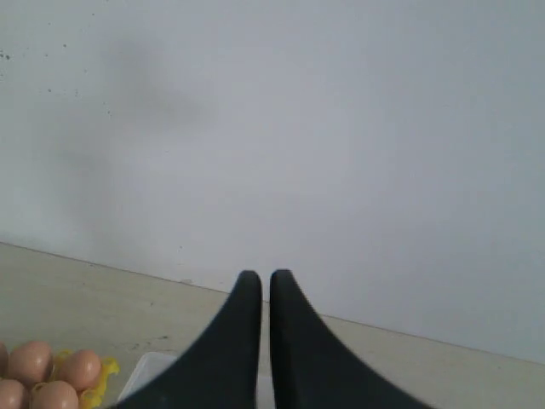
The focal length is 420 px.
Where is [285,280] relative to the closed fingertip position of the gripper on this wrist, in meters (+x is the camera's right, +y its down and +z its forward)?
(0.004, -0.007, -0.010)

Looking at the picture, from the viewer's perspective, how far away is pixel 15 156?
0.667 metres

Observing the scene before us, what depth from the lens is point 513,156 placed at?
0.521m

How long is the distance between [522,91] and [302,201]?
300 mm

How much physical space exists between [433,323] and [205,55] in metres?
0.510

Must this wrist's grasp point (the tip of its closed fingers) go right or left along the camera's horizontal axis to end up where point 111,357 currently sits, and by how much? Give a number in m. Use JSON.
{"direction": "left", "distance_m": 0.185}

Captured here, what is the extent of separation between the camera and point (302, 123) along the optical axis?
1.818 feet

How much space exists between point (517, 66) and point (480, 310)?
347mm

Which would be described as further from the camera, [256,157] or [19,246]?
[19,246]

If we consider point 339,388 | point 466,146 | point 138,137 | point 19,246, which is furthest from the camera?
point 19,246

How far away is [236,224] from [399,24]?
35.2 centimetres

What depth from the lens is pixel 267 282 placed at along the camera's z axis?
10.8 cm

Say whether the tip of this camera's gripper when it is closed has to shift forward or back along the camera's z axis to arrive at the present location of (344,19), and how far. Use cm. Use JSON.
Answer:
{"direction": "forward", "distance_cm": 37.4}

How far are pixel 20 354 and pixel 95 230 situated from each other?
0.274 m

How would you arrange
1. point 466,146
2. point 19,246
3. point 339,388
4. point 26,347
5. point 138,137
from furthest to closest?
point 19,246, point 138,137, point 466,146, point 26,347, point 339,388

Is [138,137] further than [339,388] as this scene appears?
Yes

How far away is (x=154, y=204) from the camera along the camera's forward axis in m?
0.652

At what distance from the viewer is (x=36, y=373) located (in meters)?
0.432

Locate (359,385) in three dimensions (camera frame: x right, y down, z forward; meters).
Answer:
(0.014, 0.032, 0.067)

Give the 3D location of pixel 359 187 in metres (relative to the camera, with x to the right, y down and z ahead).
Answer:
(0.121, 0.001, 0.575)

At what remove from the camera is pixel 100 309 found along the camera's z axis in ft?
2.020

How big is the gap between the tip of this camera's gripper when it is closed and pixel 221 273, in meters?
0.579

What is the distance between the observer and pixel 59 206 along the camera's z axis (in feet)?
2.261

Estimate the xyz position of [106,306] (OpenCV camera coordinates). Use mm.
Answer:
(-242, 177, 624)

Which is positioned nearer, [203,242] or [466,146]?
[466,146]

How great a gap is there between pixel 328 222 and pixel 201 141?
21.7 cm

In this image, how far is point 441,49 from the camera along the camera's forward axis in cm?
48.8
